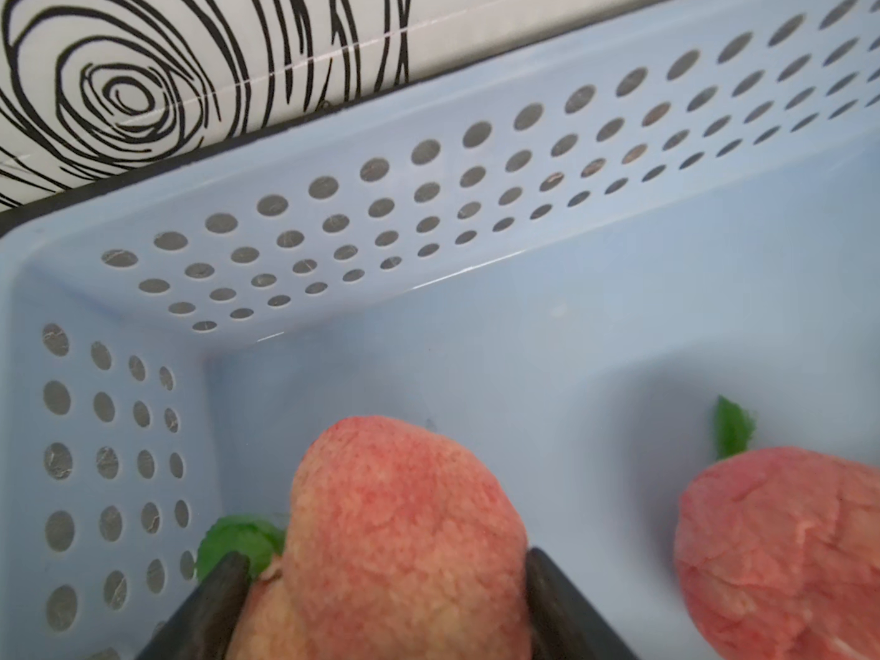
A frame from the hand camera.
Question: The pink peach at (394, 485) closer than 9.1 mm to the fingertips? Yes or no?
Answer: No.

